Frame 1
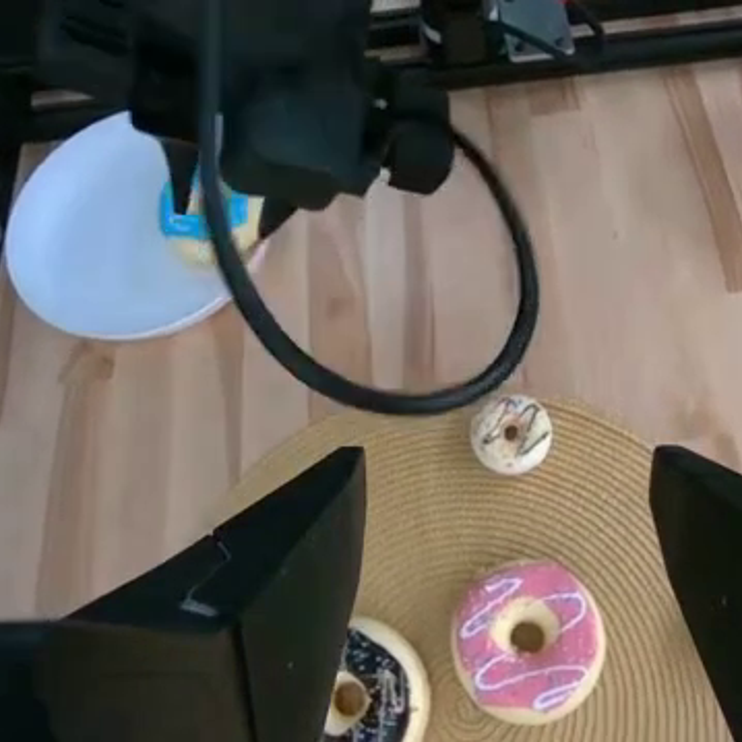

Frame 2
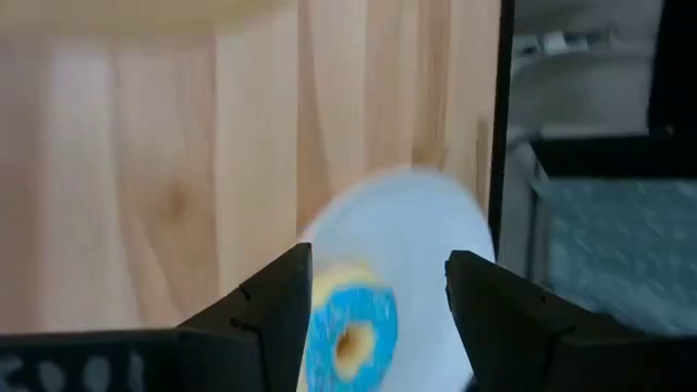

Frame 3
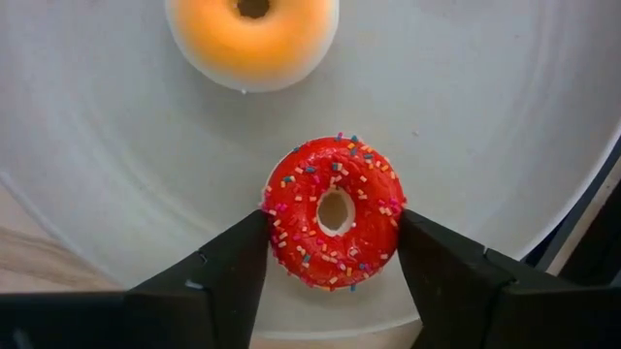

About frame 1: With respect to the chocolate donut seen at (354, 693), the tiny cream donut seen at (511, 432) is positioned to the right in the frame.
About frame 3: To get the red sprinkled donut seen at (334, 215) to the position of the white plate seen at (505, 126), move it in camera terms 6.3 cm to the right, 3.2 cm up and 0.5 cm forward.
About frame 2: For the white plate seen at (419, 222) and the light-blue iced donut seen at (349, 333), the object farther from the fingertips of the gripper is the white plate.
